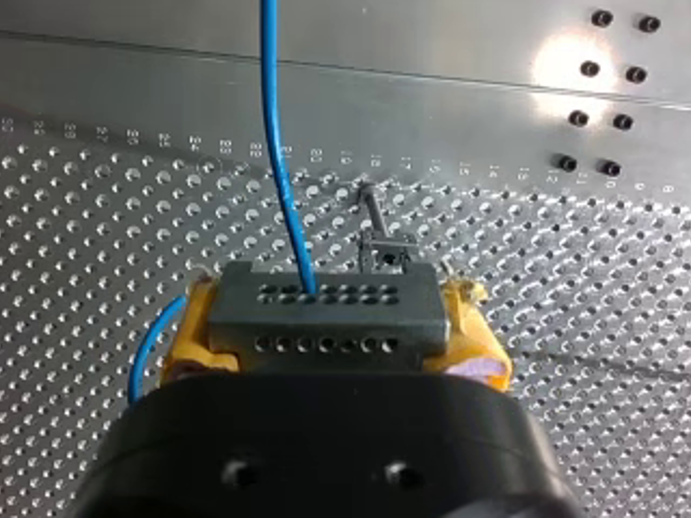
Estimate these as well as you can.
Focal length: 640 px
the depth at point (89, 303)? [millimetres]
Maybe 459 mm.
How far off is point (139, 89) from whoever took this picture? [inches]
16.0 in.
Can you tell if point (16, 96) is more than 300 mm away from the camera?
yes
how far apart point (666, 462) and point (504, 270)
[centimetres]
About 22.7 cm.
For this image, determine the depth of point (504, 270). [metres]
0.467 m.
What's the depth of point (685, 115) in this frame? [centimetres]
I'd estimate 43.2 cm.
